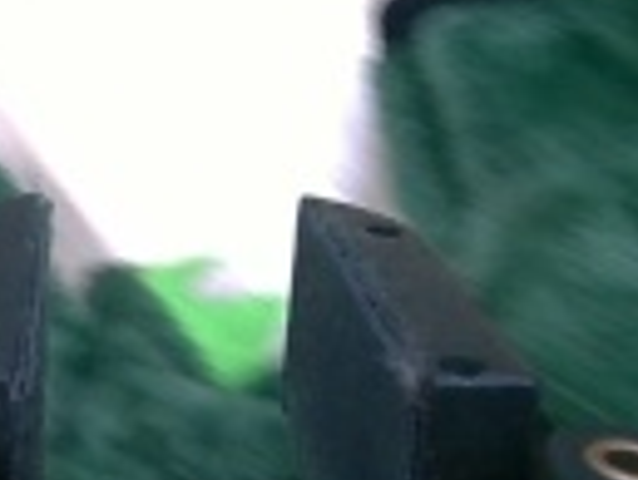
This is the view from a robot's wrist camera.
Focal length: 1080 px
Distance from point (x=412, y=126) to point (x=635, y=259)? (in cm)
Approximately 4.2 cm.

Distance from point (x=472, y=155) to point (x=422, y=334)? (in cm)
Approximately 9.5 cm.

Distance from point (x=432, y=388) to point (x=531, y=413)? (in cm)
Approximately 0.7 cm.

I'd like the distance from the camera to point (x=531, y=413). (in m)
I'd say 0.077 m.

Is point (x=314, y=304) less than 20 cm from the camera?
yes

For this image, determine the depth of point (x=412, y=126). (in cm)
Depth: 18.1 cm.

